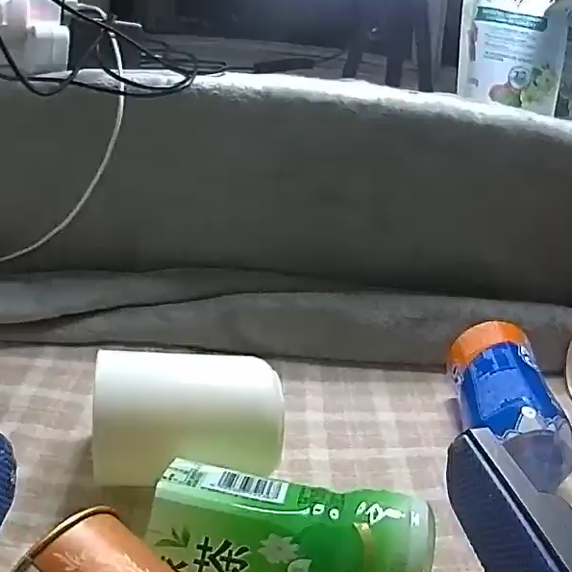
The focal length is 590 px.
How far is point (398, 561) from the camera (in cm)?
20.4
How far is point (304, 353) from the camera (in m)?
0.446
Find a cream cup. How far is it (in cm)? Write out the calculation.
Pixel: (185, 415)
Endpoints: (92, 416), (283, 424)
Size in pixels = √((283 - 92)² + (424 - 416)²) = 191 px
Actual size ≈ 9.6 cm
Depth = focal length × actual size / size in pixels = 590 × 9.6 / 191 = 29.7 cm
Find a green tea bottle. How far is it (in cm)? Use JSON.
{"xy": [300, 540], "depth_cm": 21.7}
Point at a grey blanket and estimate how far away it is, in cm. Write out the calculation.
Pixel: (319, 199)
Endpoints: (304, 358), (321, 80)
Size in pixels = √((321 - 304)² + (358 - 80)²) = 279 px
Actual size ≈ 21.1 cm
Depth = focal length × actual size / size in pixels = 590 × 21.1 / 279 = 44.6 cm
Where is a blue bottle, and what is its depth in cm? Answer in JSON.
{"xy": [511, 406], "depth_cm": 29.9}
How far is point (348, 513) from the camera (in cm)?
22.2
